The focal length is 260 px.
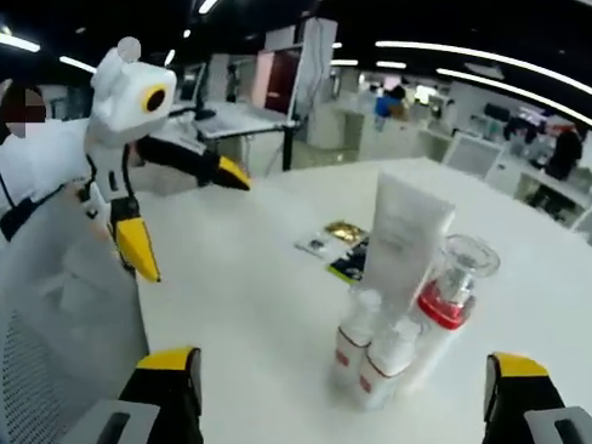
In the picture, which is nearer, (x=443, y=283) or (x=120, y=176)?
(x=443, y=283)

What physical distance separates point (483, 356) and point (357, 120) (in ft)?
12.172

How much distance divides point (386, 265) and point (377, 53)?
547.5cm

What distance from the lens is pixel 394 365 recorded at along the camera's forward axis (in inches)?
5.57

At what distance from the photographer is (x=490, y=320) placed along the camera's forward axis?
26.8cm

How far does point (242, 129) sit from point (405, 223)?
24.00 inches

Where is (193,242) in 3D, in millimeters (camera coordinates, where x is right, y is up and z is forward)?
(-178, -32, 419)

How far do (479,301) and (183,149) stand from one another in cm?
44.3

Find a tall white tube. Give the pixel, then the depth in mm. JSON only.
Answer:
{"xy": [405, 238], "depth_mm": 167}

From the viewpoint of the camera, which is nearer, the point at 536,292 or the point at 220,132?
the point at 536,292

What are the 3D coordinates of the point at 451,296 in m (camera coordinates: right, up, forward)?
(0.097, -0.047, 0.136)

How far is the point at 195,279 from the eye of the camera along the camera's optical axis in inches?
13.41

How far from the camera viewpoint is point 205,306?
30.0cm

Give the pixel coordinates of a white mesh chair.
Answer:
(43, 334)

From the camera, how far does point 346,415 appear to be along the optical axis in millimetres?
184

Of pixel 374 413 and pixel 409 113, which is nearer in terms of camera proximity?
pixel 374 413

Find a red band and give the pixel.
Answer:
(440,312)

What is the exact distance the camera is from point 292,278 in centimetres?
35.1

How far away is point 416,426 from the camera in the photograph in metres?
0.163

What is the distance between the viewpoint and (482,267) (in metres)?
0.119
